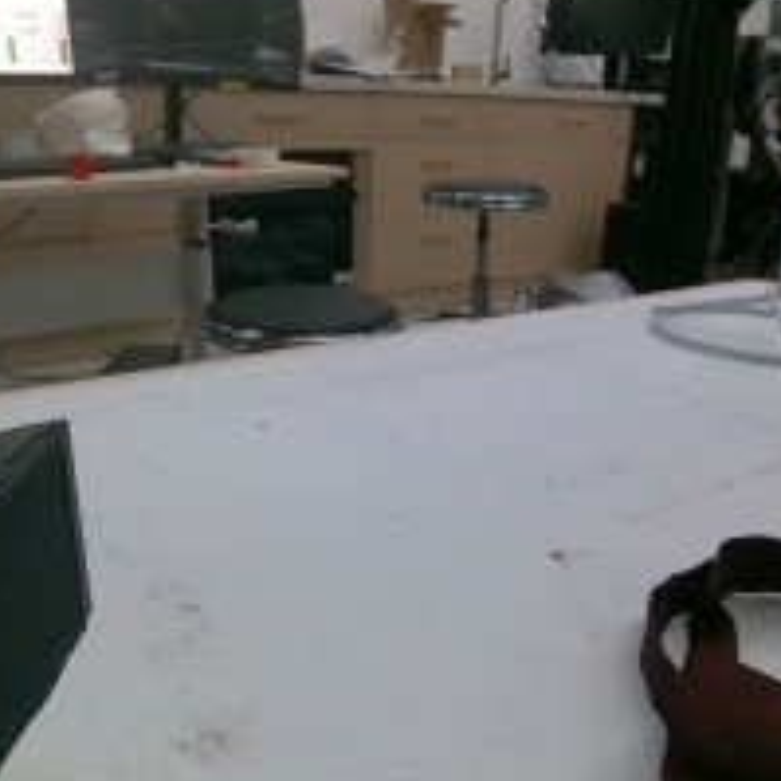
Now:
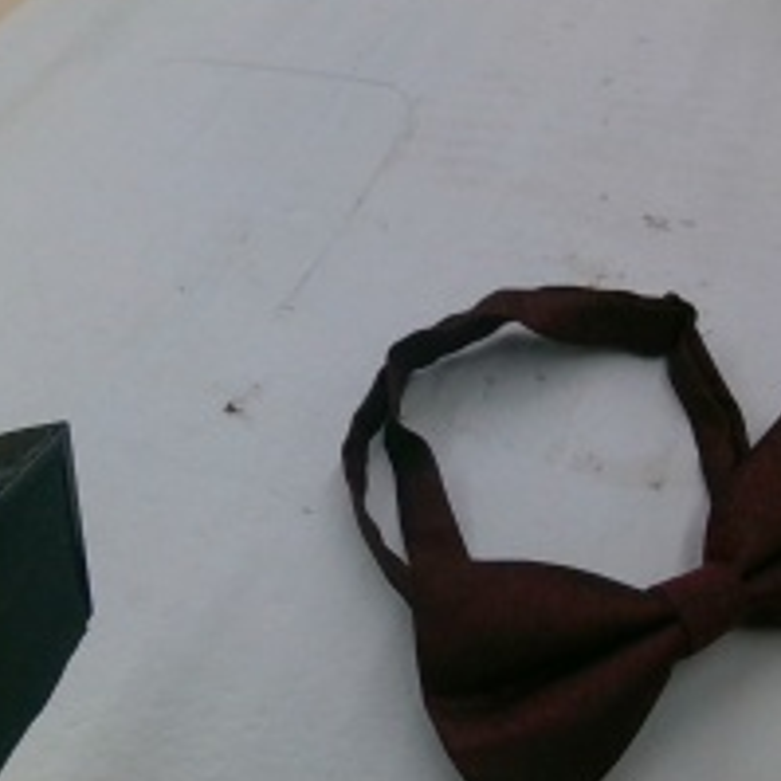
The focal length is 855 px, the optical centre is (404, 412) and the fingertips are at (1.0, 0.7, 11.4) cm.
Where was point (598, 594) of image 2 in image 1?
out of view
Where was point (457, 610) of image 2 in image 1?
[724, 698]
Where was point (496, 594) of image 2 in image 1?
[769, 701]
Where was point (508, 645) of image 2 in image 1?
[772, 751]
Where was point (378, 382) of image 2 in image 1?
[704, 566]
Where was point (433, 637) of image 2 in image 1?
[692, 721]
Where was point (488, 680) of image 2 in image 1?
out of view
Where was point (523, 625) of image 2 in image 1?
out of view
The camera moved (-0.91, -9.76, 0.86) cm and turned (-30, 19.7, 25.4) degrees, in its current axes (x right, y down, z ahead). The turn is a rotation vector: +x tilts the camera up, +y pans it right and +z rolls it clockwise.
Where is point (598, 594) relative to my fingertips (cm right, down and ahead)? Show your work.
Match in image 1: out of view, so can't triangulate
Depth ~ 17.8 cm
Right of the camera = (x - centre x) * depth / focal length = (598 - 404) * 17.8 / 855 = 4.0 cm
Down from the camera = (y - centre y) * depth / focal length = (594 - 412) * 17.8 / 855 = 3.8 cm
Offset = (right, down, depth) - fingertips = (4.0, 3.8, 17.8) - (1.0, 0.7, 11.4) = (3.0, 3.1, 6.4) cm
Would closing now pinch that exact spot? no
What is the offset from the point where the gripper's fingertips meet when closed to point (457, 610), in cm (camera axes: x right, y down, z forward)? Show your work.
Match in image 1: (724, 698)
Lens distortion: small
Corrected for the turn = (724, 698) rotated by (30, -19.7, -25.4) degrees = (406, 154)
Shift in y = 154 - 610 = -456 px
Pixels from centre = 154 - 412 = -258 px
Depth = (focal length * move down - pixels from centre * move ahead) / shift = (855 * (-9.76) - (-258) * 0.86) / (-456) = (-8344.8 - (-221.88)) / (-456) = -8122.92 / (-456) = 17.8 cm
Right of the camera = (x - centre x) * depth / focal length = (457 - 404) * 17.8 / 855 = 1.1 cm
Down from the camera = (y - centre y) * depth / focal length = (610 - 412) * 17.8 / 855 = 4.1 cm
Offset = (right, down, depth) - fingertips = (1.1, 4.1, 17.8) - (1.0, 0.7, 11.4) = (0.1, 3.4, 6.4) cm
Would closing now pinch that exact spot? no
